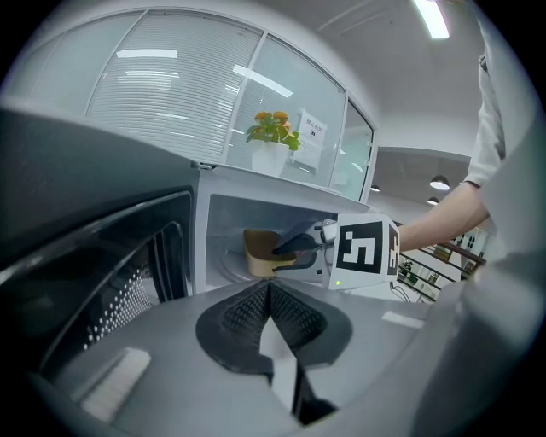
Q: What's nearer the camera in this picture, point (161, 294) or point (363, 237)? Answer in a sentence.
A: From the camera's viewpoint, the closer of point (161, 294) and point (363, 237) is point (161, 294).
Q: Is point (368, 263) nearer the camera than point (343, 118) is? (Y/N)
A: Y
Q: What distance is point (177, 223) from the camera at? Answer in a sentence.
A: The distance between the camera and point (177, 223) comes out to 77 mm.
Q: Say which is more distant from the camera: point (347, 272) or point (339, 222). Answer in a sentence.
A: Given point (347, 272) and point (339, 222), the farther one from the lens is point (339, 222).
